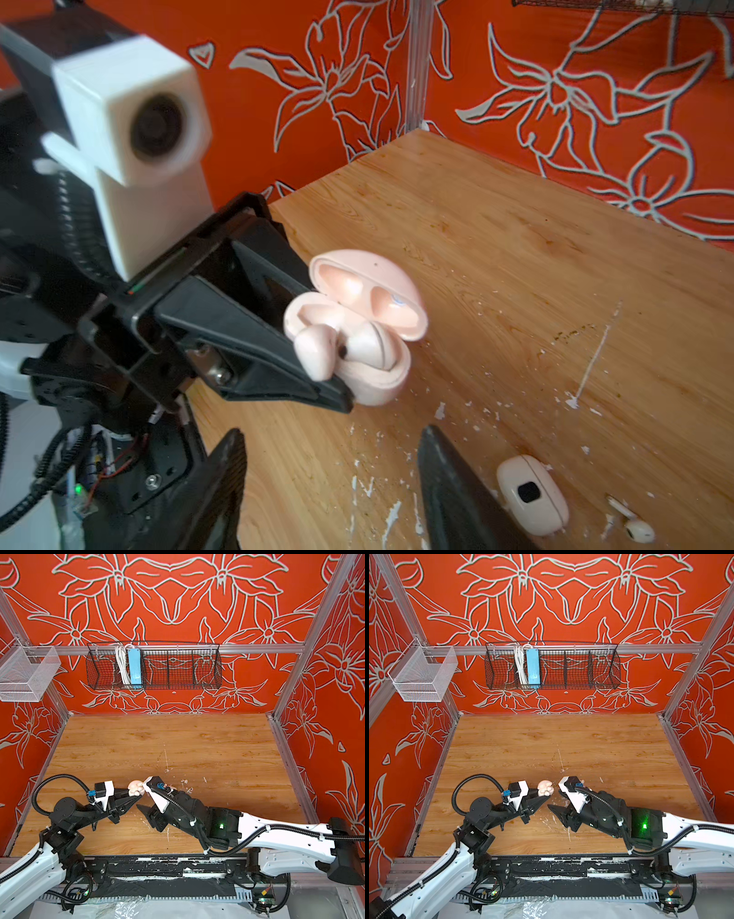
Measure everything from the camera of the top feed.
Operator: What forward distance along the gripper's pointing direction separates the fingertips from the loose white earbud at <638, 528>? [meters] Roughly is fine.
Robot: 0.08 meters.
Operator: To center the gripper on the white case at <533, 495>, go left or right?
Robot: Right, as far as I can tell.
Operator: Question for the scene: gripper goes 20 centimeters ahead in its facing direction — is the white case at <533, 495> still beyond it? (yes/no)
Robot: No
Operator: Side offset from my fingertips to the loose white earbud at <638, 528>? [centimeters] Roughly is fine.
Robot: That's 25 centimeters right.
